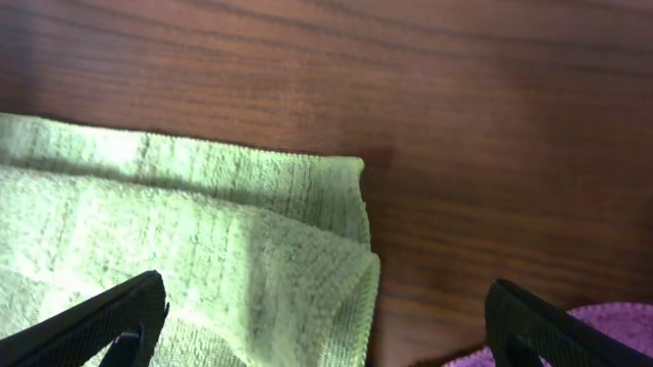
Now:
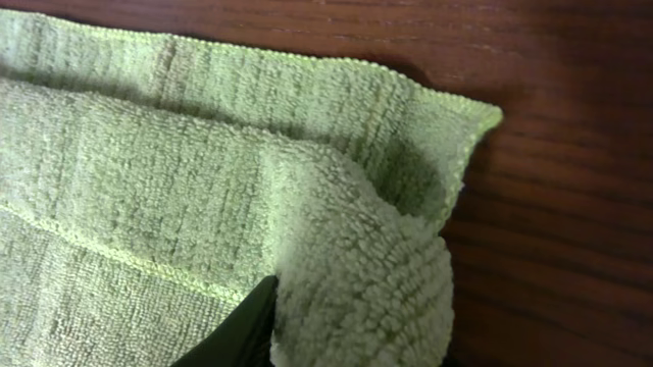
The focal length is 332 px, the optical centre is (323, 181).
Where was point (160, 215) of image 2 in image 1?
[137, 260]
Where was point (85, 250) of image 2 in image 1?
[78, 292]
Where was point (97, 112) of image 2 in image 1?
[92, 190]
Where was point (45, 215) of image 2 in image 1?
[44, 269]
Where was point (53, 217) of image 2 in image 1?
[51, 270]
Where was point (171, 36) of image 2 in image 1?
[146, 134]
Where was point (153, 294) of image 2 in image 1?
hidden
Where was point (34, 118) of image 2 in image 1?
[42, 196]
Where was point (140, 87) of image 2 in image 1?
[122, 170]
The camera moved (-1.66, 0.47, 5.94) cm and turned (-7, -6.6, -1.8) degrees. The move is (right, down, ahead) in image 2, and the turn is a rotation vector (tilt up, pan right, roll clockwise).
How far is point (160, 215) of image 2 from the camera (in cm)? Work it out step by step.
In image 1: (137, 260)
Lens distortion: small
With the camera's turn undone = (137, 260) rotated by (7, 6.6, 1.8) degrees = (186, 210)
Disparity in x = 186 − 160 = 26 px
Pixels from centre = 186 − 323 = -137 px
Depth = (focal length × move right − pixels from centre × move ahead) ÷ disparity = (332 × (-1.66) − (-137) × 5.94) ÷ 26 = (-551.12 − (-813.78)) ÷ 26 = 262.66 ÷ 26 = 10.1 cm
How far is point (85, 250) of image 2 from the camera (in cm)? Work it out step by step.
In image 1: (78, 292)
Lens distortion: small
With the camera's turn undone = (78, 292) rotated by (7, 6.6, 1.8) degrees = (136, 236)
Disparity in x = 136 − 85 = 51 px
Pixels from centre = 136 − 323 = -187 px
Depth = (focal length × move right − pixels from centre × move ahead) ÷ disparity = (332 × (-1.66) − (-187) × 5.94) ÷ 51 = (-551.12 − (-1110.78)) ÷ 51 = 559.66 ÷ 51 = 11.0 cm
